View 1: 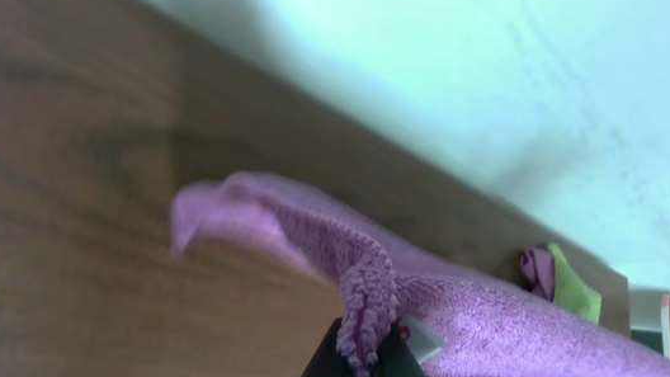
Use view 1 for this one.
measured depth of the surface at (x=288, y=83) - 0.344 meters.
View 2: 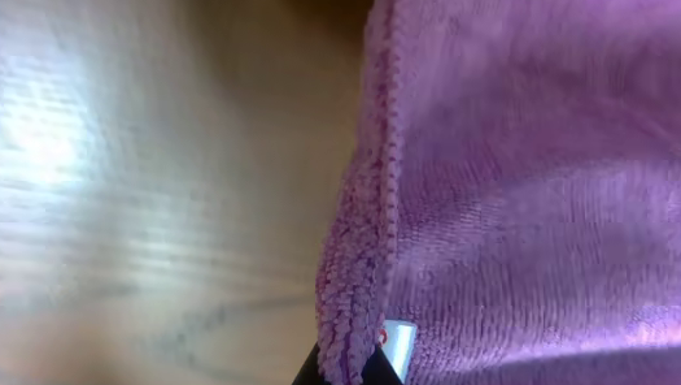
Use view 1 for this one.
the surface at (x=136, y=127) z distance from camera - 0.261 meters.
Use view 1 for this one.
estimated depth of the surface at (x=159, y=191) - 0.265 meters.
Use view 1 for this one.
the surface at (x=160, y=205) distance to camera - 0.264 meters.
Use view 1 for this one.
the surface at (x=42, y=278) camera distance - 0.221 meters.
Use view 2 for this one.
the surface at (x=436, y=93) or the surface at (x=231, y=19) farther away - The surface at (x=436, y=93).
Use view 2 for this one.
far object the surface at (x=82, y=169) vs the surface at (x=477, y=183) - The surface at (x=477, y=183).
